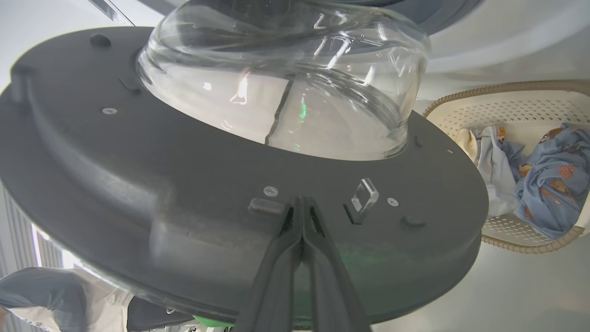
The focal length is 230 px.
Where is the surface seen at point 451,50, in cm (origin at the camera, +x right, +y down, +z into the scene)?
(23.3, -17.1, 32.7)

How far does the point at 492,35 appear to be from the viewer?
10.57 inches

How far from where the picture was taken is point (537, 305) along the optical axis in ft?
1.185

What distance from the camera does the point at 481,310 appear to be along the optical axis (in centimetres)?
44.7

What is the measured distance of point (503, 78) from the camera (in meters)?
0.343

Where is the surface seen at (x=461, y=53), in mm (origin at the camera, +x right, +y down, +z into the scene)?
(247, -165, 323)

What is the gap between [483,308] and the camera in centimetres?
44.6

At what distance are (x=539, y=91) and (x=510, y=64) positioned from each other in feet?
0.274

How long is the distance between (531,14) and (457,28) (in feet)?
0.257

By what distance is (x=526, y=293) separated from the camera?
0.380 meters

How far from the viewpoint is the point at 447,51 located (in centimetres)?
33.1

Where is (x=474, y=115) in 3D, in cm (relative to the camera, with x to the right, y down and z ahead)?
(35.2, -9.8, 43.2)

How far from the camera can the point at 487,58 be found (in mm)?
310

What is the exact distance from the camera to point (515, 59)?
296 millimetres
